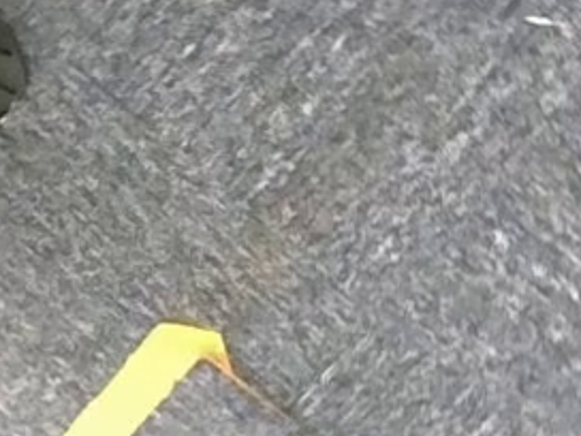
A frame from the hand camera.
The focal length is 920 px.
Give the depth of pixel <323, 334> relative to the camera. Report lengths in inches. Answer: Roughly 9.3 in.
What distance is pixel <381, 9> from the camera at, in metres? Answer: About 0.209 m.
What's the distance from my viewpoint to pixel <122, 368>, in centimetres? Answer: Its depth is about 24.0 cm.
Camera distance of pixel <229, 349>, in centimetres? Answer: I'd estimate 23.8 cm.
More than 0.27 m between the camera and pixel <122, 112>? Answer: No.
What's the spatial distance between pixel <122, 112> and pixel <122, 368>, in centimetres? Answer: My estimate is 6.8 cm.
